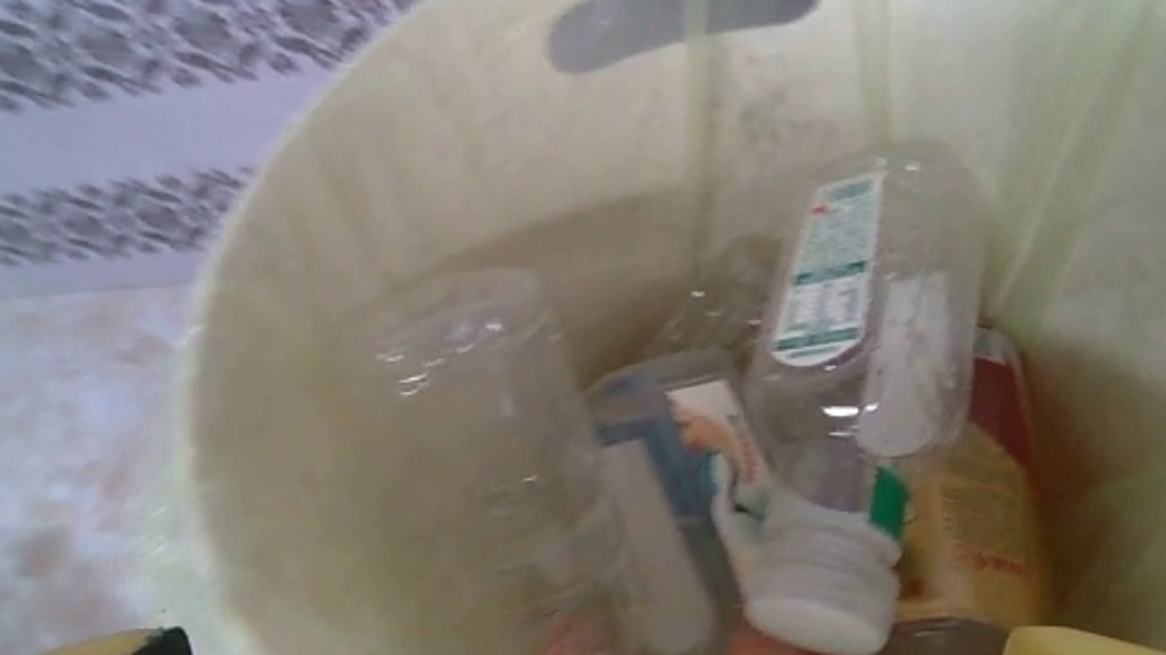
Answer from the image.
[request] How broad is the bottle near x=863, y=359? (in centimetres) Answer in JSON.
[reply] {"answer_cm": 6.9}
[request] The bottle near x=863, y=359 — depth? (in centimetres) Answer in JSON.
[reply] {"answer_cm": 28.4}
